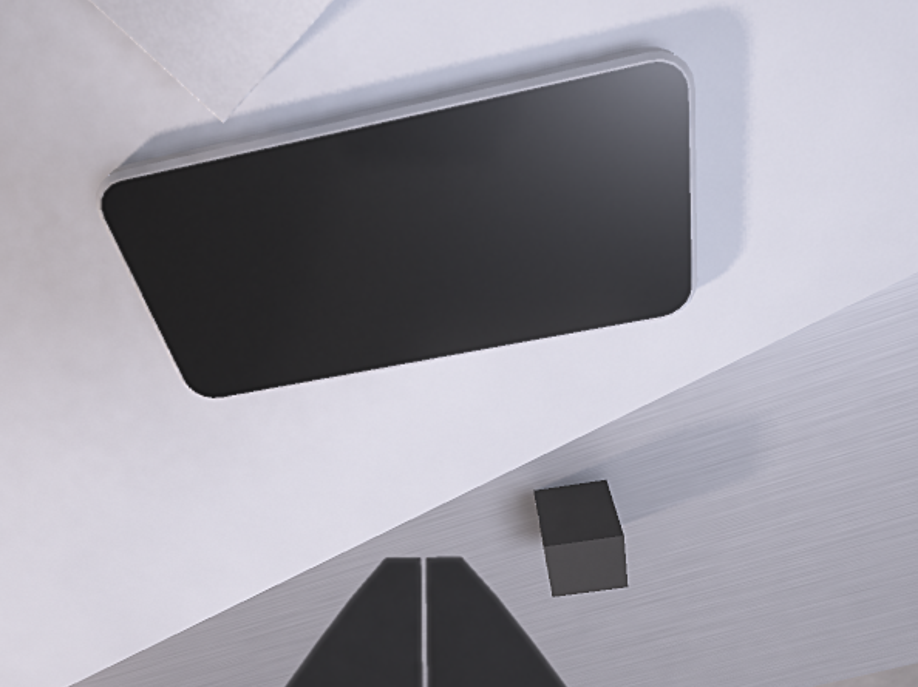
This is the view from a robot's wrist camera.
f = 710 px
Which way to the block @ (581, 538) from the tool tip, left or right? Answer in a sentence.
Aligning the TCP with the block @ (581, 538) requires a shift to the right.
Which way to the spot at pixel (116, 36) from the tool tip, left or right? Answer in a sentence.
Aligning the TCP with the spot at pixel (116, 36) requires a shift to the left.
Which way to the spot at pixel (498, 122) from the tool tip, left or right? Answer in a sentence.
Aligning the TCP with the spot at pixel (498, 122) requires a shift to the right.
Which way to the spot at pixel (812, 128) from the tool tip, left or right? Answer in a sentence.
Aligning the TCP with the spot at pixel (812, 128) requires a shift to the right.
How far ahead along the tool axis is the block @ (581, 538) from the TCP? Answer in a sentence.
The forward distance from the fingertips along the gripper's axis to the block @ (581, 538) is 3.4 in.
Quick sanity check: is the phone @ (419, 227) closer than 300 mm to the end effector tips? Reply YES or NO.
YES
